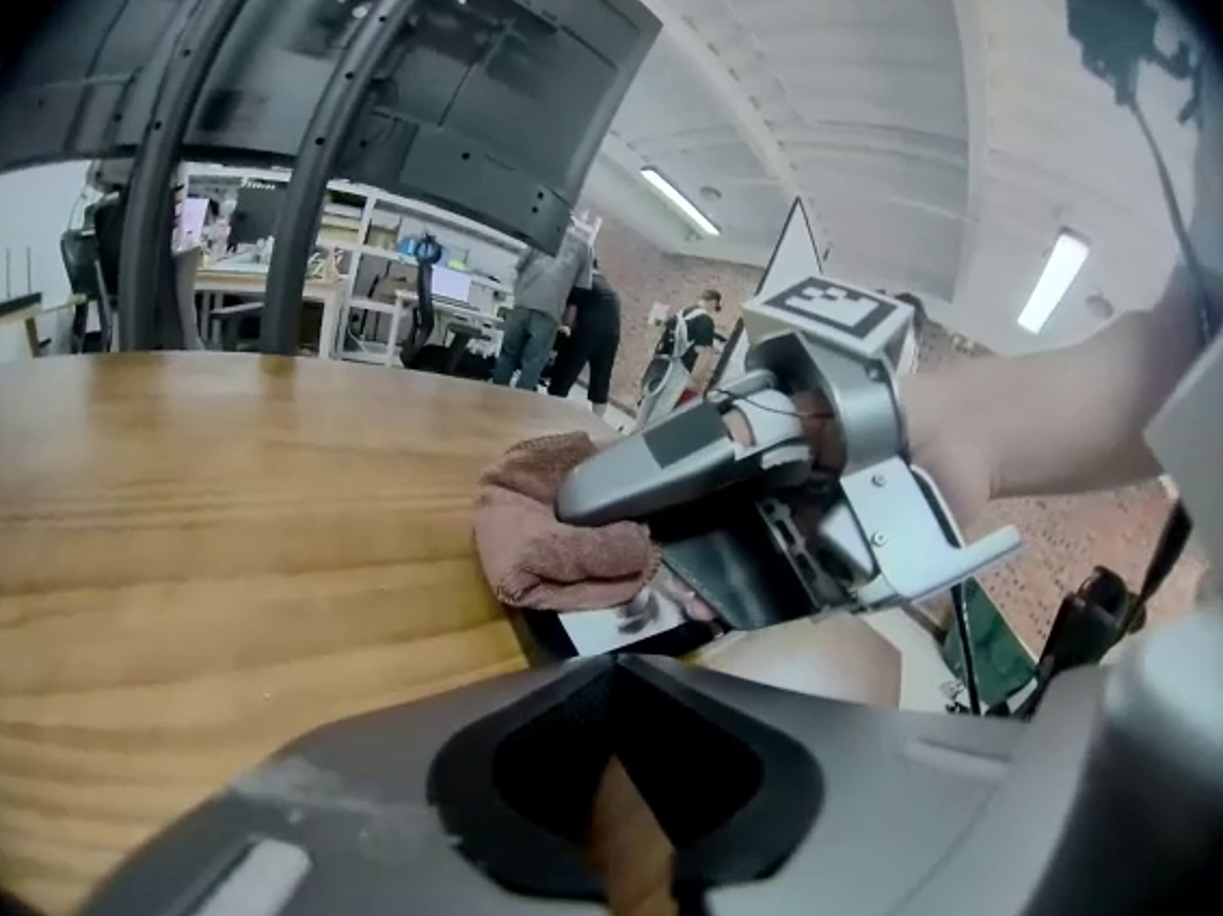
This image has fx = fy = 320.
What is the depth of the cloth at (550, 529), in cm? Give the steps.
Real size ≈ 8.0 cm
Edge pixels: (505, 452), (597, 608)
Size in the image = √((597 - 505)² + (608 - 452)²) = 181 px
Distance = focal length · real size / size in the image = 320 · 8.0 / 181 = 14.1 cm
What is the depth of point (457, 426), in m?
0.30
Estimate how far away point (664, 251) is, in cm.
369.7
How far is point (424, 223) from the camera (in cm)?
221.8
